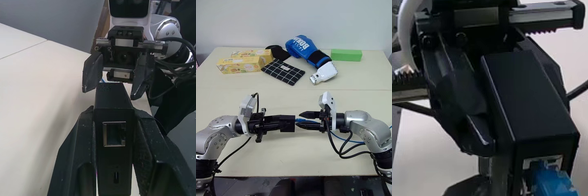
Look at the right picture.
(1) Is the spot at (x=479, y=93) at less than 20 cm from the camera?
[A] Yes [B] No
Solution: [A]
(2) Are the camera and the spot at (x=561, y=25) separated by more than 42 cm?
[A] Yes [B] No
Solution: [B]
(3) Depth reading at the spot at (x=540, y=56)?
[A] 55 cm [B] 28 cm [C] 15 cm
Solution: [C]
